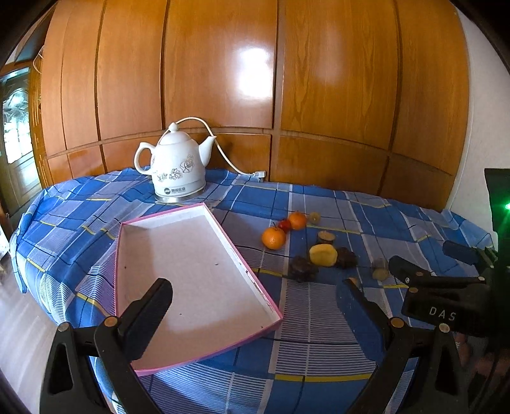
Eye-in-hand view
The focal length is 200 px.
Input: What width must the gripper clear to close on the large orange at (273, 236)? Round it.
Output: 4 centimetres
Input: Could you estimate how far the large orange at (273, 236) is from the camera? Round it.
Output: 33 centimetres
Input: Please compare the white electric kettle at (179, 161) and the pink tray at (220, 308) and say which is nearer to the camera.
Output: the pink tray
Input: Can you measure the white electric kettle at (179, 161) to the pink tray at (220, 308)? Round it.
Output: 35 centimetres
